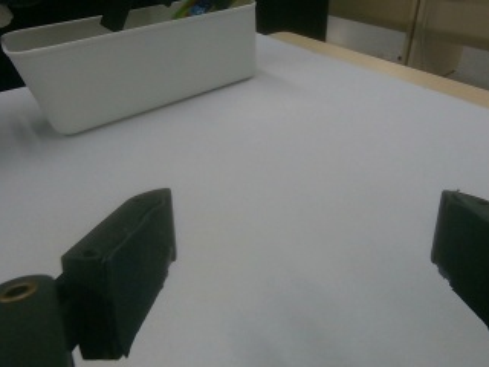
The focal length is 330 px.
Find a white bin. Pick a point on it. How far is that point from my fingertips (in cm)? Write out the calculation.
Where the fingertips would meet: pixel (299, 202), depth ~ 11.2 cm
White bin: pixel (101, 74), depth ~ 34.9 cm
Forward = object depth - fingertip depth = 34.9 - 11.2 = 23.7 cm
Right of the fingertips ~ -19.0 cm
Down from the fingertips ~ -12.2 cm
Distance = sqrt(forward**2 + right**2 + down**2) = sqrt(23.7**2 + (-19.0)**2 + (-12.2)**2) = 32.7 cm
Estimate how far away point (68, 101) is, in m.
0.346
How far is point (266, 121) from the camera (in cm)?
37.4
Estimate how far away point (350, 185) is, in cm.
28.5
